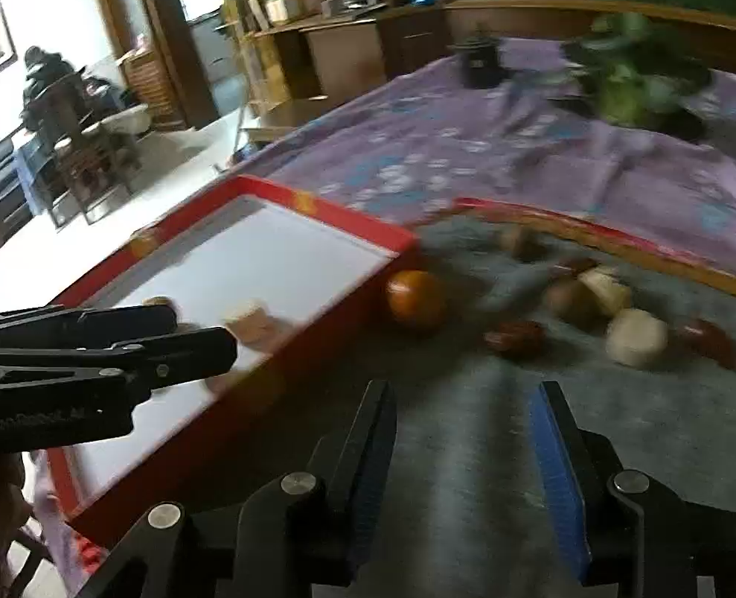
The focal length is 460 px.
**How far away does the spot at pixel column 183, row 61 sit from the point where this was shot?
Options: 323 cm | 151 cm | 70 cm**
323 cm

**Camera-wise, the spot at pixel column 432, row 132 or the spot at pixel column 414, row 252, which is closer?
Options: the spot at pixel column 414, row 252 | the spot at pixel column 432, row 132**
the spot at pixel column 414, row 252

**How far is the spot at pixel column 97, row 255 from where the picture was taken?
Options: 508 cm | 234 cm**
234 cm

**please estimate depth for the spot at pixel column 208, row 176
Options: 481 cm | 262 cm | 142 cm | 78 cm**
262 cm

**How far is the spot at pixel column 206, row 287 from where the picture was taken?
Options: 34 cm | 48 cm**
34 cm

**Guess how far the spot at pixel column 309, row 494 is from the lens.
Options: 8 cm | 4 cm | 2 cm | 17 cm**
8 cm

